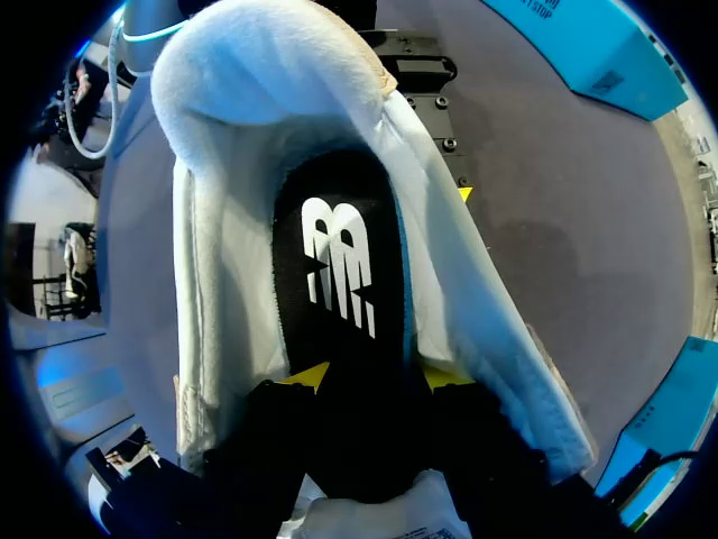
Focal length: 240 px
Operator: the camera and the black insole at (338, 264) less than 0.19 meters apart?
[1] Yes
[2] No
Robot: 1
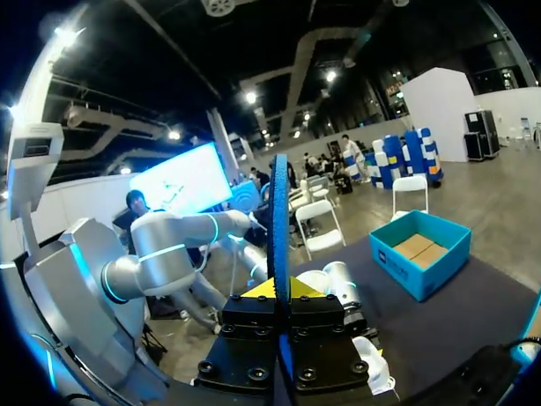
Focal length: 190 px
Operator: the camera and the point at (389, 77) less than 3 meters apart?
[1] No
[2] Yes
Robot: 1
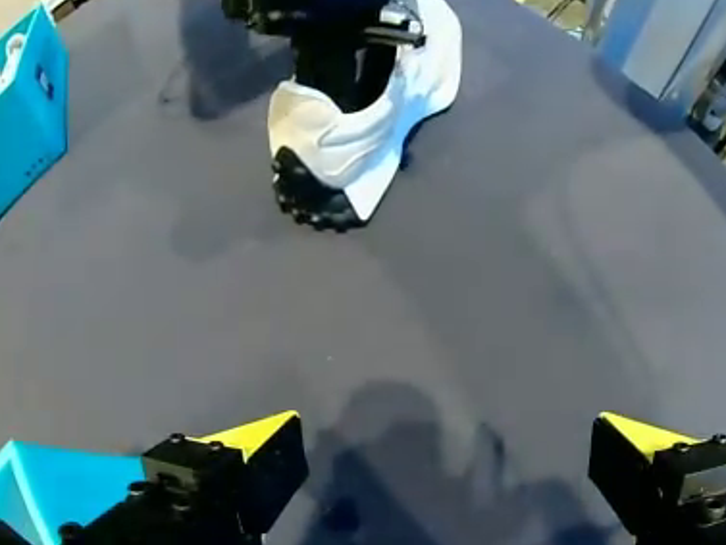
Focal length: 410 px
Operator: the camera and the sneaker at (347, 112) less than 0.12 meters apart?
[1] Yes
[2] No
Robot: 2
